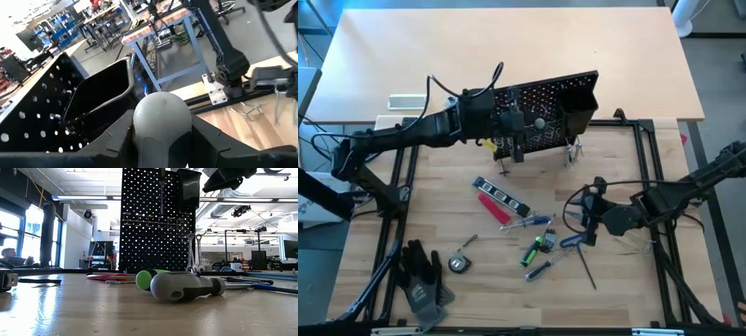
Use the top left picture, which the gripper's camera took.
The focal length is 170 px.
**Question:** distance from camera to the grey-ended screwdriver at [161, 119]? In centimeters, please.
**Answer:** 7.7 centimeters

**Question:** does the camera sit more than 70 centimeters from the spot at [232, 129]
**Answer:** nope

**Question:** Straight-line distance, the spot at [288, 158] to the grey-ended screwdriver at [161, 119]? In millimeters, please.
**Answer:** 48 millimeters

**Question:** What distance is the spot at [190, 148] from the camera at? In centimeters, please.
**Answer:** 8.6 centimeters

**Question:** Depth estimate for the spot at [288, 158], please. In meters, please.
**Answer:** 0.036 meters

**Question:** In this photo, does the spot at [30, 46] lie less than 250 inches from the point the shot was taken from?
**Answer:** yep

